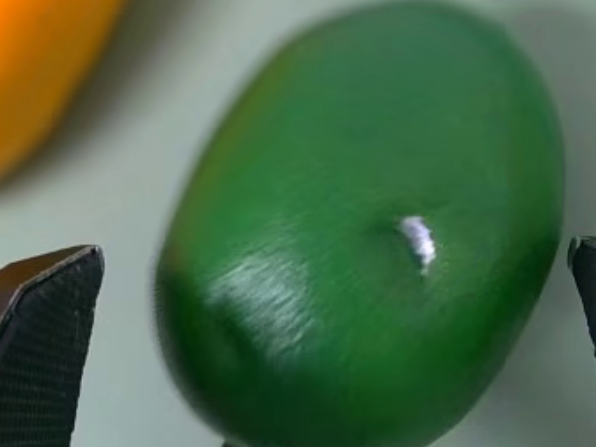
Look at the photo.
Q1. What's the range from the camera to the spot at pixel column 4, row 419?
1: 0.147 meters 2: 0.068 meters
A1. 2

Q2. How far off is the spot at pixel column 286, row 190 from whoever took this picture?
1: 0.134 meters 2: 0.093 meters
A2. 2

Q3. So how far away from us is the spot at pixel column 181, row 52 in this picture?
1: 0.280 meters 2: 0.150 meters 3: 0.981 meters 4: 0.524 meters
A3. 2

Q4. distance camera the spot at pixel column 29, row 382
1: 0.074 meters 2: 0.161 meters
A4. 1

Q5. So how far away from us is the spot at pixel column 389, row 162 in this picture?
1: 0.091 meters 2: 0.060 meters 3: 0.039 meters
A5. 1

Q6. Estimate how far from the lens the spot at pixel column 297, row 398 is.
1: 0.029 meters 2: 0.017 meters 3: 0.091 meters 4: 0.051 meters
A6. 3

